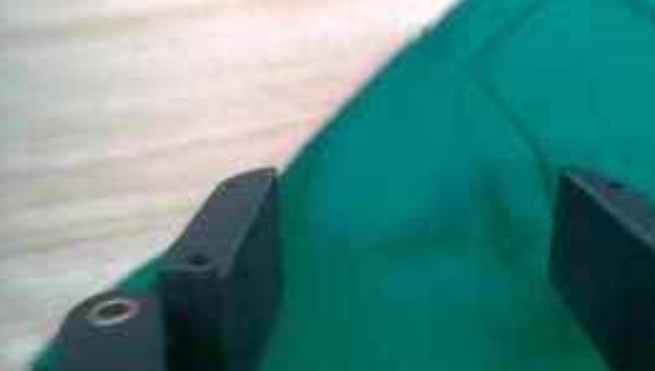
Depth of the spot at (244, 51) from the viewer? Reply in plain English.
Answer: From the lens, the spot at (244, 51) is about 0.144 metres away.
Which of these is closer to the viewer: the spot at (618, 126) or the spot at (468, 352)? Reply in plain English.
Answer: Of the spot at (618, 126) and the spot at (468, 352), nearest the camera position is the spot at (468, 352).
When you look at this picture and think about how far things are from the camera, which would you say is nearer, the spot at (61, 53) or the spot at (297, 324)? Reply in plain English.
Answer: For the spot at (61, 53) versus the spot at (297, 324), closer to the camera is the spot at (297, 324).
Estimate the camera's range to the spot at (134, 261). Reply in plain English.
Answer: Seen from the camera, the spot at (134, 261) lies at a depth of 0.120 metres.
